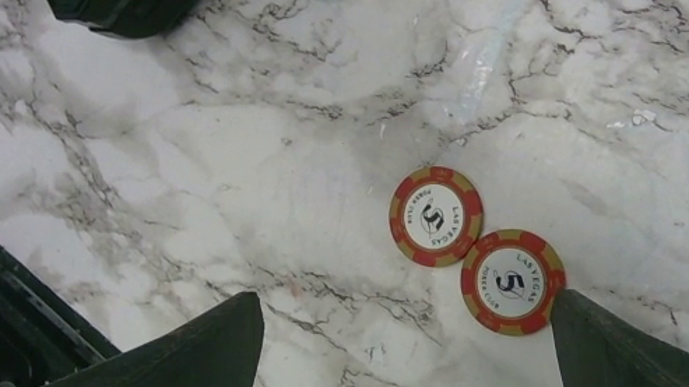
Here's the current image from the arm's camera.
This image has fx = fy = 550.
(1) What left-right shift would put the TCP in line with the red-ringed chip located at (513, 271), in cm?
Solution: right by 3.8
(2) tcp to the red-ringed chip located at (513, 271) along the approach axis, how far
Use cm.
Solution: 4.0
